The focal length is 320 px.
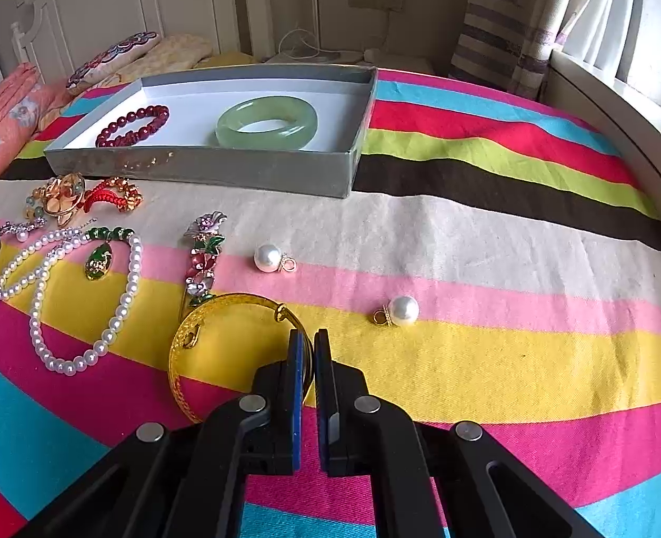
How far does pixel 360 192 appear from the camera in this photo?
192mm

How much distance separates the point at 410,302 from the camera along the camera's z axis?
0.433ft

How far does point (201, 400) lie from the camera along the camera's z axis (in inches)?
4.53

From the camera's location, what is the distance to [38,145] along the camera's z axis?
0.935 ft

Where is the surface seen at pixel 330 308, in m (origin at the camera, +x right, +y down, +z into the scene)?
(0.000, 0.017, 0.143)

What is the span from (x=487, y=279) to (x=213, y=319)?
0.134 meters

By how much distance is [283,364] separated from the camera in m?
0.100

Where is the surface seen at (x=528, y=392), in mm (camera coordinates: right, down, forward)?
(87, 54, 115)

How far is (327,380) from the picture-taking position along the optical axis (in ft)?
0.298

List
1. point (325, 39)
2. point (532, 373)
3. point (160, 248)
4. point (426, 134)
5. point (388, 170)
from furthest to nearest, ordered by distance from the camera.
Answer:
point (325, 39)
point (426, 134)
point (388, 170)
point (160, 248)
point (532, 373)

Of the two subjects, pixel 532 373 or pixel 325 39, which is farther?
pixel 325 39

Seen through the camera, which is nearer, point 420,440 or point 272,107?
point 420,440

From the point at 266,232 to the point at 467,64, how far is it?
0.737 m

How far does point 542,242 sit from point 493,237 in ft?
0.121

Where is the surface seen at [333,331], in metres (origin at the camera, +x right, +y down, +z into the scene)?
(0.001, 0.026, 0.136)

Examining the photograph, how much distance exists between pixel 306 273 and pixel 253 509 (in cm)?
10.7

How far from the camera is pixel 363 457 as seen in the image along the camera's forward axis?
0.221 ft

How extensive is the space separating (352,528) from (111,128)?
14.61 inches

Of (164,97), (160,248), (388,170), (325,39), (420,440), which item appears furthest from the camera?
(325,39)

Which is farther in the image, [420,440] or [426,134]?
[426,134]

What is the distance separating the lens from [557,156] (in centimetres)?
23.9

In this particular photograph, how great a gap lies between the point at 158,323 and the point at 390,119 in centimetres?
23.6

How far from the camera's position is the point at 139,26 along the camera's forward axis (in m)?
0.826
